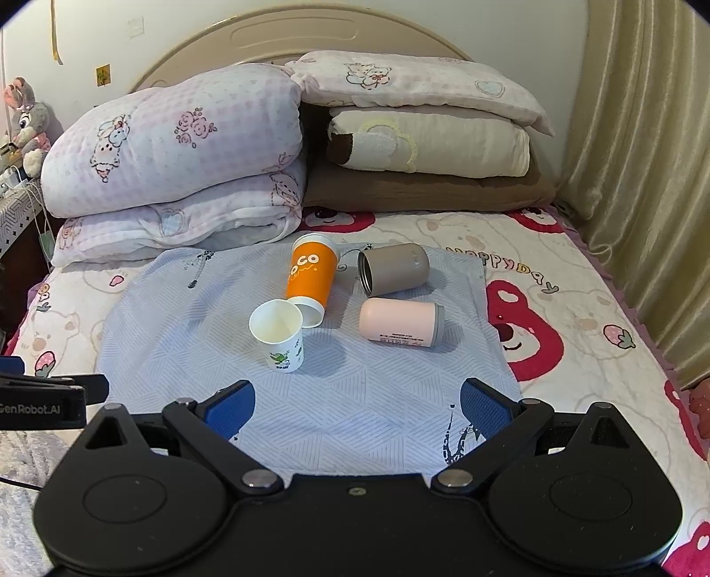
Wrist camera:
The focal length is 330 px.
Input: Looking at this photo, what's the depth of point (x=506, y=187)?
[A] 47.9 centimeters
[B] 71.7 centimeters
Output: B
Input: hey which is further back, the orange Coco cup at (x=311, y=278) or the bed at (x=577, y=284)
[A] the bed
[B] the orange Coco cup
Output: A
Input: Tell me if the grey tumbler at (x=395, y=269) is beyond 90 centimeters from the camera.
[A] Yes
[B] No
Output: B
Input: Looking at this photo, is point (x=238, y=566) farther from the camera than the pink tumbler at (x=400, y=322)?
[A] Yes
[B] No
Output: B
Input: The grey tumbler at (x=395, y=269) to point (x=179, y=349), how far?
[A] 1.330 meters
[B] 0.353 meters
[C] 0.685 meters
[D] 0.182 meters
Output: B
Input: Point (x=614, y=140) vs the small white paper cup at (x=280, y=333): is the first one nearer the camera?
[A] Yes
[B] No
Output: B
